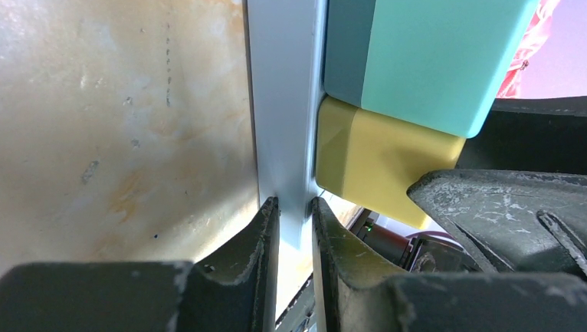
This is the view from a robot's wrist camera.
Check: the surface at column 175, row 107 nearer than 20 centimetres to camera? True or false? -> true
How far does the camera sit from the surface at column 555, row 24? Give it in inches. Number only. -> 18.7
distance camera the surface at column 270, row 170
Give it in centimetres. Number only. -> 14.0
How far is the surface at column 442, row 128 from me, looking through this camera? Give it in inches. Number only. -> 3.4
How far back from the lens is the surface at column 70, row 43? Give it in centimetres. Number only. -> 6.4
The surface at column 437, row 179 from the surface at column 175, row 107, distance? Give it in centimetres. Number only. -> 7.8
